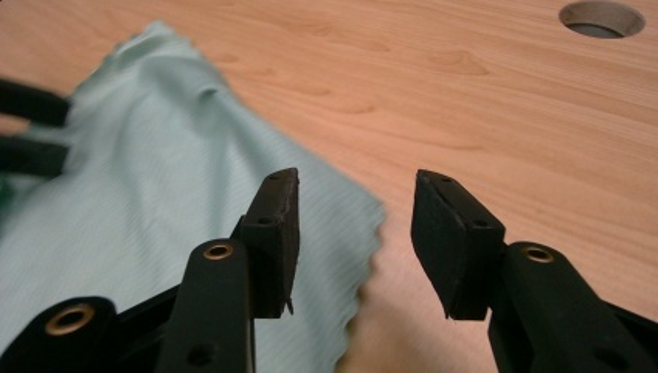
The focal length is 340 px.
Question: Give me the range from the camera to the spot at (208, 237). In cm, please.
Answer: 16.3 centimeters

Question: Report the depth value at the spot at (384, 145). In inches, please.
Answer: 7.3 inches

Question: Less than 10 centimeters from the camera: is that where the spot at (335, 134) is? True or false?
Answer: false

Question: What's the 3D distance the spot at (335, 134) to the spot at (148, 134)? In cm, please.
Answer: 12.1 centimeters

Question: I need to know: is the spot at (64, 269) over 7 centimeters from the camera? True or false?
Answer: true

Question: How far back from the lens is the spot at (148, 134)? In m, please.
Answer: 0.215 meters

